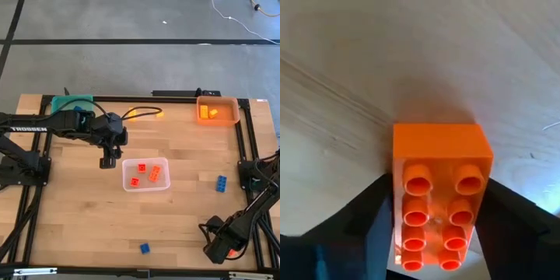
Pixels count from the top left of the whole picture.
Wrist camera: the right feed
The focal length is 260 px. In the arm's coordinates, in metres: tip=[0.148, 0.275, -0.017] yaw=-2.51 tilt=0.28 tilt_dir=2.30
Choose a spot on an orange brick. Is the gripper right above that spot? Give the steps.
Orange brick: at (440, 194)
Going straight down, the gripper lands at: (436, 183)
Error right in the picture ≈ -0.001 m
Error up in the picture ≈ 0.014 m, after correcting for the viewing angle (in raw pixels, the point is below the landing spot)
Picture right, in the arm's axes = (cos(yaw), sin(yaw)) = (cos(-2.51), sin(-2.51)) = (-0.807, -0.590)
Picture up, in the arm's axes = (-sin(yaw), cos(yaw)) = (0.590, -0.807)
Move = error right · picture right + error up · picture up = -0.001 · (-0.807, -0.590) + 0.014 · (0.590, -0.807) = (0.009, -0.011) m
Target = tip + move = (0.148, 0.275) + (0.009, -0.011) = (0.157, 0.264) m
Length of the move = √(0.009² + (-0.011)²) = 0.014 m
Lined up (within 0.02 m)? 0.014 < 0.02, so yes
